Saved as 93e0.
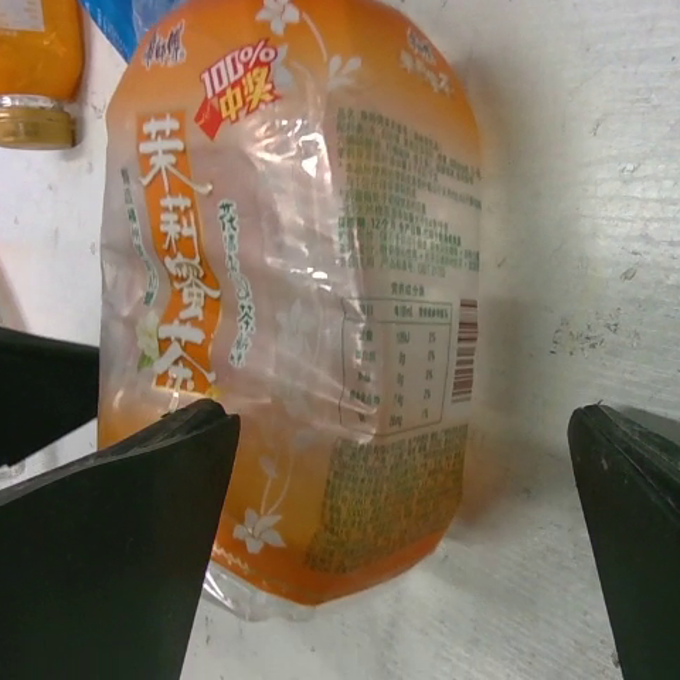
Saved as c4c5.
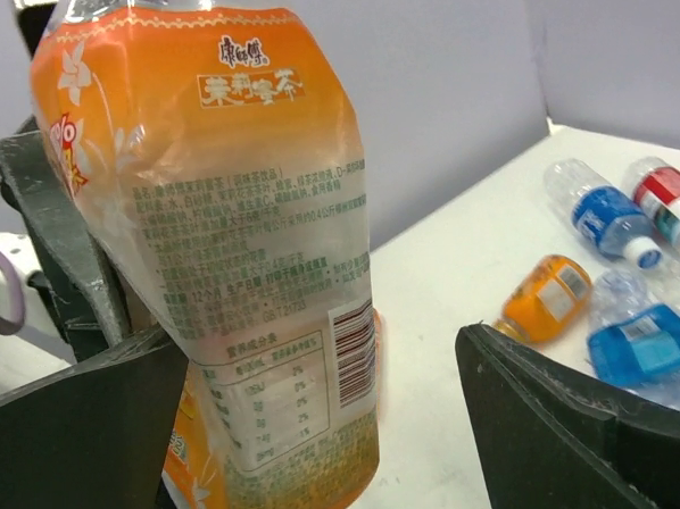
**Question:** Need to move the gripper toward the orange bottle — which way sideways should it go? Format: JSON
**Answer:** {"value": "right"}

